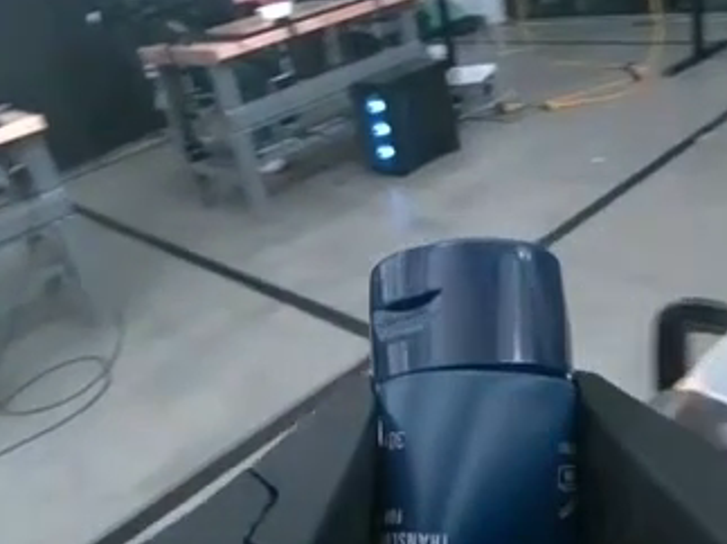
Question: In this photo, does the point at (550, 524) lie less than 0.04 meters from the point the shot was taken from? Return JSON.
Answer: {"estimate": false}

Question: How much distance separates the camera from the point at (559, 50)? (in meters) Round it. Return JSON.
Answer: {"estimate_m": 5.39}

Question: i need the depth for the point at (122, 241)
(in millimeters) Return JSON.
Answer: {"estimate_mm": 3807}

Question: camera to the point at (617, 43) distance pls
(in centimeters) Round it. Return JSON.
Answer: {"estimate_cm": 522}

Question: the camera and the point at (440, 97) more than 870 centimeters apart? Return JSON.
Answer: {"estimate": false}

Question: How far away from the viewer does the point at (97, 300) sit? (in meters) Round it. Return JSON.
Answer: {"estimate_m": 3.19}

